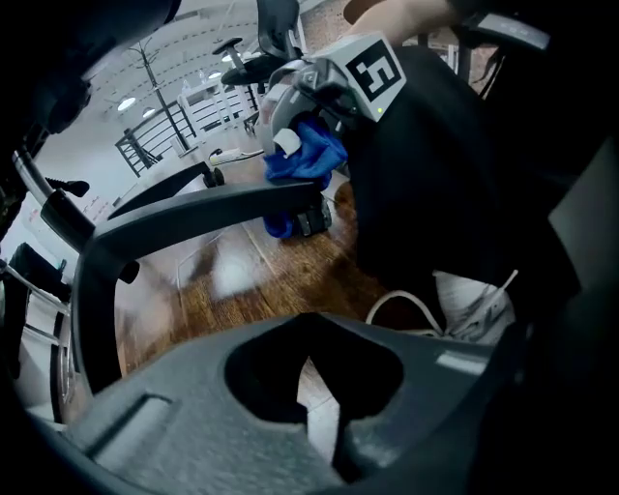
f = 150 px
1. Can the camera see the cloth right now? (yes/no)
yes
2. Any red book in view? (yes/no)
no
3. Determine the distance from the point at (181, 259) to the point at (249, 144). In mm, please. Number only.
706
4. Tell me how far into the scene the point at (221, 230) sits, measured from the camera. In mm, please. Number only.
276
